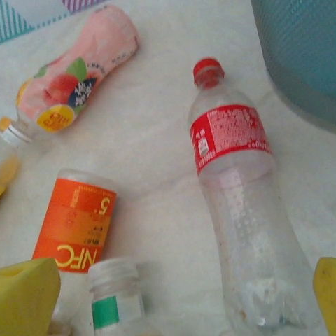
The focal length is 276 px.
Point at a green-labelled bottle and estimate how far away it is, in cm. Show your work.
Pixel: (119, 302)
Opposite edges: (91, 299), (141, 295)
Size in the image = √((141 - 91)² + (299 - 295)²) = 50 px
Real size ≈ 3.9 cm
Depth = focal length · real size / size in the image = 276 · 3.9 / 50 = 21.5 cm
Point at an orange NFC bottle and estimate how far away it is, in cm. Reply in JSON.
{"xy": [77, 224], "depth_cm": 23.5}
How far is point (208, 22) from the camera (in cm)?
34.1
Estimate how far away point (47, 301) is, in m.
0.087
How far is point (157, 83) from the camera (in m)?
0.333
